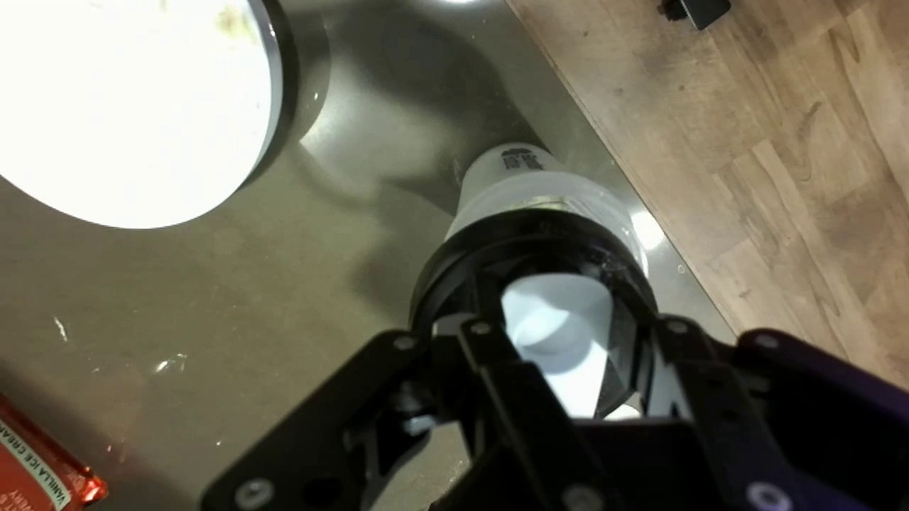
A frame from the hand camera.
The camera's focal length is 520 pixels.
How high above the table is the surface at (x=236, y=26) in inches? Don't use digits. three inches
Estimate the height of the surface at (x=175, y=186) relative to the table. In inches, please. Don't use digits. three inches
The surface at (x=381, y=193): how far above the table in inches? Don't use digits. zero inches
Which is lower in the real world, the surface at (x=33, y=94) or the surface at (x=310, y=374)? the surface at (x=310, y=374)
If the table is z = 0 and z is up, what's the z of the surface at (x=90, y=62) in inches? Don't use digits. three inches
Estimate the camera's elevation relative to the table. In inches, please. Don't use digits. thirteen inches
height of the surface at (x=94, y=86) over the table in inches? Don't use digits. three inches
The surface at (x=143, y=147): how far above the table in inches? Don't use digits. three inches
